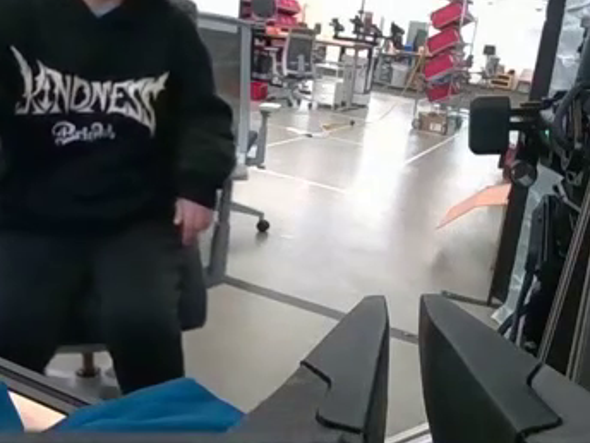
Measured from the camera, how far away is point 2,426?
299mm

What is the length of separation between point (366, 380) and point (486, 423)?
0.016 m

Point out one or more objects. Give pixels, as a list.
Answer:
- person (83,109)

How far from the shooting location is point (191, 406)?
12.07 inches

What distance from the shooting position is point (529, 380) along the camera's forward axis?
67 millimetres

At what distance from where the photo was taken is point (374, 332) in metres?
0.085

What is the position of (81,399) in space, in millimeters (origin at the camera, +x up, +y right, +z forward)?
(-109, -129, 355)

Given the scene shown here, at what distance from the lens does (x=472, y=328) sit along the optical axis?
0.277 feet

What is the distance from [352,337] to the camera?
0.083m

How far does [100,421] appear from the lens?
0.290 meters

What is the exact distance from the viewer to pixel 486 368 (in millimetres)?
71

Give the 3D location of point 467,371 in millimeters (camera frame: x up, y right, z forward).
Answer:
(-20, 23, 73)
